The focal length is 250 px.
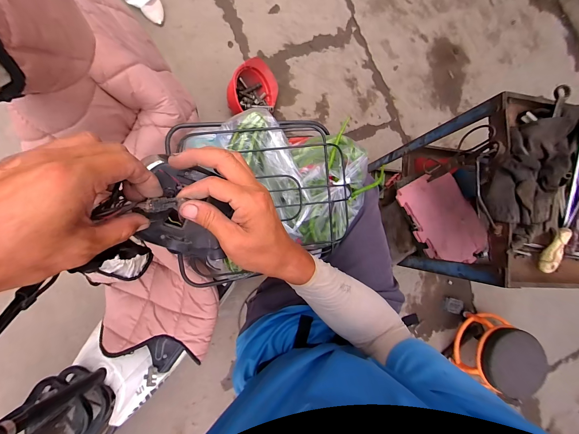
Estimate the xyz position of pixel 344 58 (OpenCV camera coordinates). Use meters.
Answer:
(0.275, -0.795, 1.262)

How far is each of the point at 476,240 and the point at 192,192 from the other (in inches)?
32.80

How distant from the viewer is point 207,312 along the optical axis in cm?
73.8

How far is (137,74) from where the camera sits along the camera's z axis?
0.411m

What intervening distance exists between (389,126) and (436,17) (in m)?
0.670

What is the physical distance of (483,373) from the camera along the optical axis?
3.326 feet

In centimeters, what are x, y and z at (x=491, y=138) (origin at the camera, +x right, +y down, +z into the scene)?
(42.2, -16.4, 52.5)

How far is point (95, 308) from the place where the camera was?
1004 millimetres

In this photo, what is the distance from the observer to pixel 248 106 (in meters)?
1.112

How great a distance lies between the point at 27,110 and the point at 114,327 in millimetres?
643

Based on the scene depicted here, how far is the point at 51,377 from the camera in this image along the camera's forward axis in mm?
618

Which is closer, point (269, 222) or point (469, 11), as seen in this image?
point (269, 222)

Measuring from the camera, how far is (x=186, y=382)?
1.021 m

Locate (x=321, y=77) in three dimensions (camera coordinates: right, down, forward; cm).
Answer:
(15.8, -69.9, 125.8)

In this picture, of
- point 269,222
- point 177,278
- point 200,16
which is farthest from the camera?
point 200,16

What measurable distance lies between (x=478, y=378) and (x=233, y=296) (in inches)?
41.90

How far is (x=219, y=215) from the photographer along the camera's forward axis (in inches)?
10.06

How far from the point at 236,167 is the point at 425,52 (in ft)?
5.057

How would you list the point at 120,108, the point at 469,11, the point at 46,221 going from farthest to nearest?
1. the point at 469,11
2. the point at 120,108
3. the point at 46,221

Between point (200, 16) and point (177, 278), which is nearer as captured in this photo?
point (177, 278)

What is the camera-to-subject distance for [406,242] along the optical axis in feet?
2.554

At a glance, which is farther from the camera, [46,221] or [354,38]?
[354,38]

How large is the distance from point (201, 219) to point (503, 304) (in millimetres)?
1665
